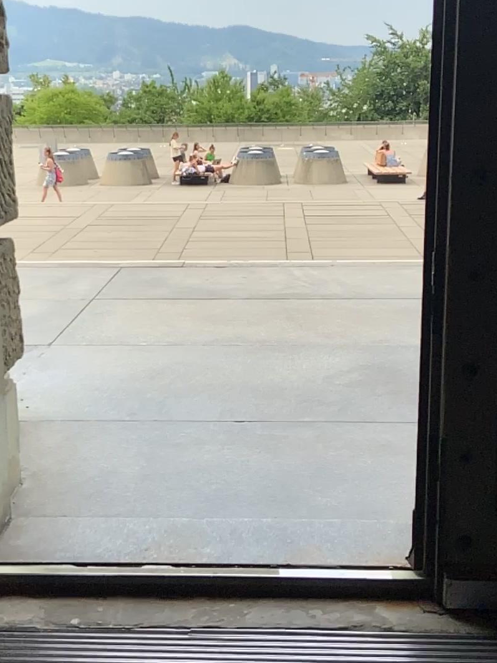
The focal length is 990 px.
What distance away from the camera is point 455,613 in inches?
112

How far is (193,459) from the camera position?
3929 mm

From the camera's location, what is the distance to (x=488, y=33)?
2.53 metres

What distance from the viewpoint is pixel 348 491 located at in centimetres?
360

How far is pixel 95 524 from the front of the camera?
333 cm

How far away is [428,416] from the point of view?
110 inches

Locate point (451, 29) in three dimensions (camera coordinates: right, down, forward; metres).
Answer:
(0.52, -0.77, 2.53)

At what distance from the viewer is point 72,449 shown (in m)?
4.01

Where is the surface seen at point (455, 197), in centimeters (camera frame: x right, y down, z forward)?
(55, -36, 264)

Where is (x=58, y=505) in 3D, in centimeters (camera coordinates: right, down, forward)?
(-67, 61, 348)

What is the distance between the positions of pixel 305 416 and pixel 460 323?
1.80 m

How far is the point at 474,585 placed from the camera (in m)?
2.86

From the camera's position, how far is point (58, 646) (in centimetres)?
267
